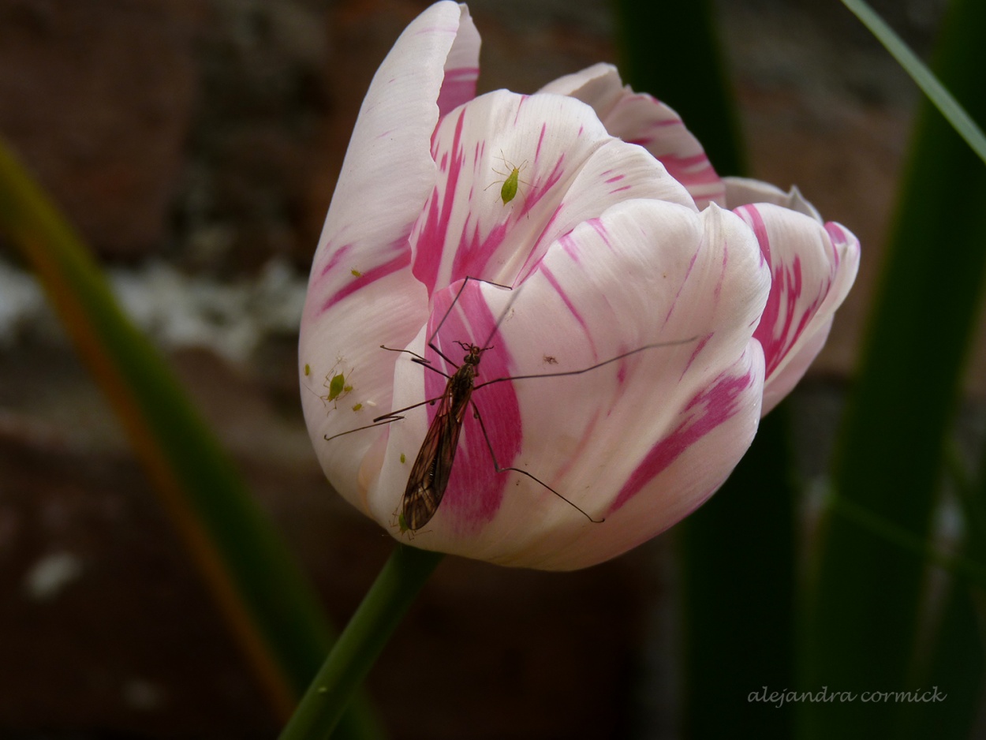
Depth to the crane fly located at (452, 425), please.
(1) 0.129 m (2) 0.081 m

(1) 0.129 m

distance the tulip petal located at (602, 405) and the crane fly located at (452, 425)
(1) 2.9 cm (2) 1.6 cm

(2) 1.6 cm

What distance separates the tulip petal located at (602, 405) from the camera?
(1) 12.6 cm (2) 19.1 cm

(1) 12.6 cm

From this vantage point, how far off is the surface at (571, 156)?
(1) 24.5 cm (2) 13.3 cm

(2) 13.3 cm

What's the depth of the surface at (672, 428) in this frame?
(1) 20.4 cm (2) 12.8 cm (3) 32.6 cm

(2) 12.8 cm

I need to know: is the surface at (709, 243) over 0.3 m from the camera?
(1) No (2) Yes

(1) No

